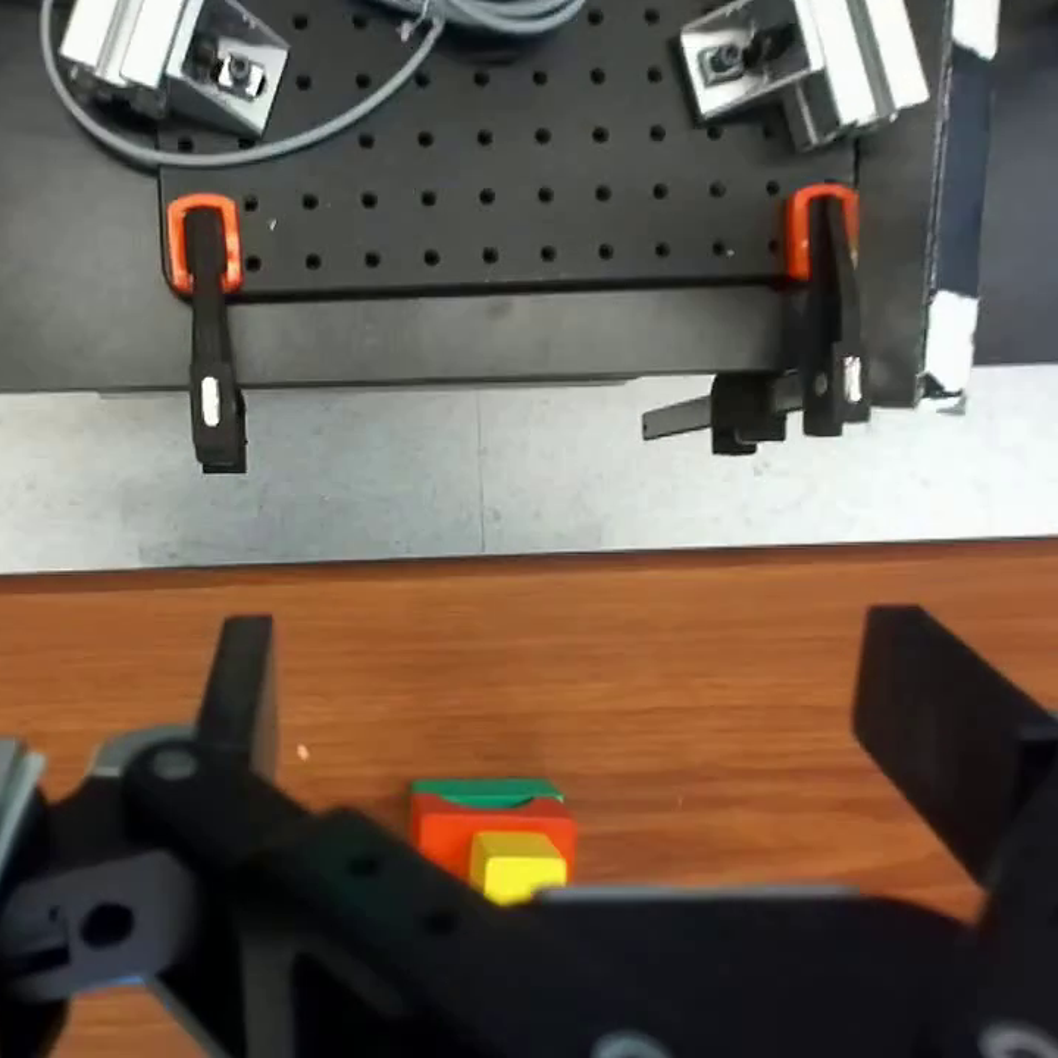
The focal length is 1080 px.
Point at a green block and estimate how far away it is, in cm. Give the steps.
Position in the image: (465, 791)
Edges: (429, 794), (562, 794)
Size in pixels = 562 − 429 = 133 px
Actual size ≈ 5.7 cm
Depth = focal length × actual size / size in pixels = 1080 × 5.7 / 133 = 46.3 cm
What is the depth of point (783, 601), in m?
0.494
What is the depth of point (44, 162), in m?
0.466
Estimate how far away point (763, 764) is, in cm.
49.4
